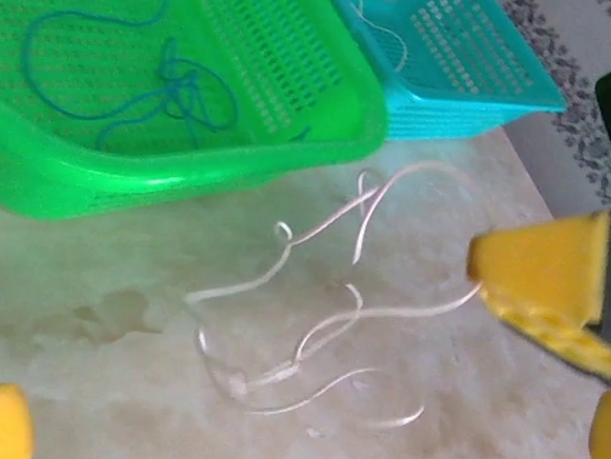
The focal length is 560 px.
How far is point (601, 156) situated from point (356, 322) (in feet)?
1.734

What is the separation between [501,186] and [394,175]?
20.5cm

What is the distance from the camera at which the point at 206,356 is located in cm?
30.6

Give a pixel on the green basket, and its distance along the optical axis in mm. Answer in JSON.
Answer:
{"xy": [146, 170], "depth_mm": 218}

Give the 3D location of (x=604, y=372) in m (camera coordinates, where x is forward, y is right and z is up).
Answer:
(0.178, 0.095, -0.045)

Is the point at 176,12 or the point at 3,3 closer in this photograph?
the point at 3,3

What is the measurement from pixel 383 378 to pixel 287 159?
0.179 metres

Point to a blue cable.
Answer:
(184, 82)

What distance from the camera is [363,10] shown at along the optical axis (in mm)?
660

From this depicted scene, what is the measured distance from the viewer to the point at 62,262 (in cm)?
28.2

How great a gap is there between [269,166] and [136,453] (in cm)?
14.5

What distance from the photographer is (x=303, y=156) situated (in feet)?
0.937

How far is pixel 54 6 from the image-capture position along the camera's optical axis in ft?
1.184

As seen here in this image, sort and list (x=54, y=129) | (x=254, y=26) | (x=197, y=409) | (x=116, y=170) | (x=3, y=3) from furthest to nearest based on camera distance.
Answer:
1. (x=254, y=26)
2. (x=3, y=3)
3. (x=54, y=129)
4. (x=197, y=409)
5. (x=116, y=170)

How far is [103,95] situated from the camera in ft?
1.141

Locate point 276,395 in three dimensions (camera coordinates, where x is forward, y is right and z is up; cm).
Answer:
(32.1, -1.6, -9.4)

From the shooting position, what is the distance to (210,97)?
40.8 cm

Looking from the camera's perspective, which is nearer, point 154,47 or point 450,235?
point 154,47

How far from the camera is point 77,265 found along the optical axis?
28.7 centimetres
